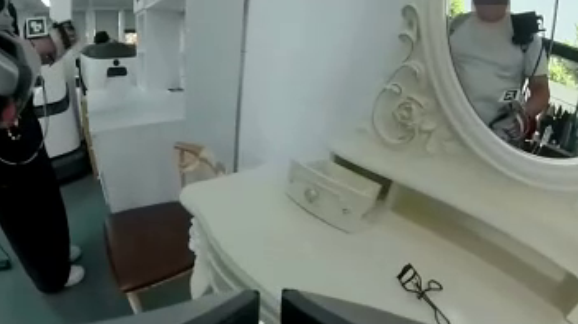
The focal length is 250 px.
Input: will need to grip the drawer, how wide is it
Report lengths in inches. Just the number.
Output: 7.3
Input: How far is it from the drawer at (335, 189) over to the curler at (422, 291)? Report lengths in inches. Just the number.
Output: 8.9
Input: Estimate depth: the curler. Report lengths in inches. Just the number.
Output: 12.9
